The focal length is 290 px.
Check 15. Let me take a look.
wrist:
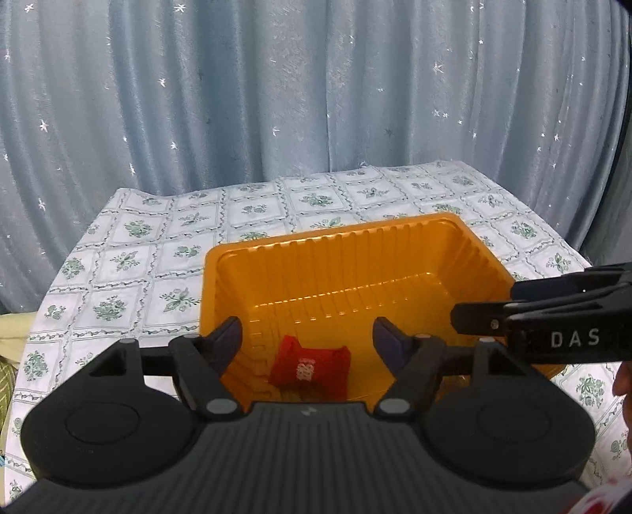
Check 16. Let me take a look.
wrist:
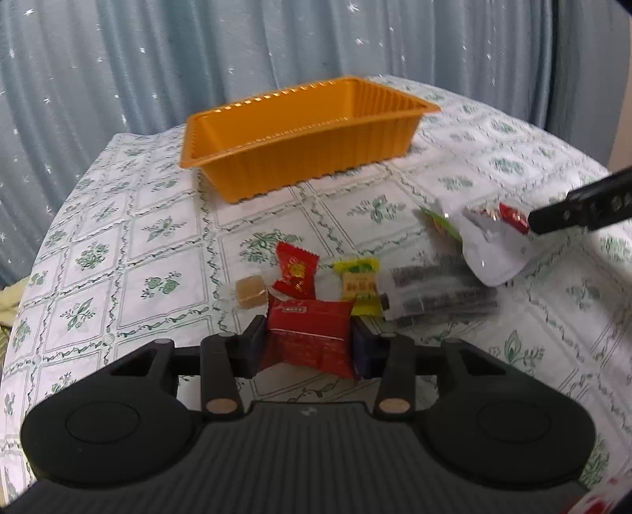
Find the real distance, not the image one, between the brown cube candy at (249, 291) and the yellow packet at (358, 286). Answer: Around 7.5 cm.
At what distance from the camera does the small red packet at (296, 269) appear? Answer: 19.6 cm from the camera.
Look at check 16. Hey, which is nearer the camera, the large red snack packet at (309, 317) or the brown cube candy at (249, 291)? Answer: The large red snack packet is nearer the lens.
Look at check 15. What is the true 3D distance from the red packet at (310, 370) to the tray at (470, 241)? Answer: Roughly 20.2 cm.
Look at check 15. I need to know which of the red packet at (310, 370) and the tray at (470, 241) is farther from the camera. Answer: The tray is more distant.
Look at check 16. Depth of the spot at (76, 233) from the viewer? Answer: 31.5 cm, roughly.
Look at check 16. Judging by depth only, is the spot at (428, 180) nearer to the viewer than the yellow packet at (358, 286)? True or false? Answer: false
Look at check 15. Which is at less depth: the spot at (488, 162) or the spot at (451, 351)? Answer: The spot at (451, 351), I think.
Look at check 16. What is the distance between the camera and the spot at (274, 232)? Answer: The camera is 25.8 cm from the spot at (274, 232).
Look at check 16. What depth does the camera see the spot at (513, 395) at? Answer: Looks like 5.4 cm.
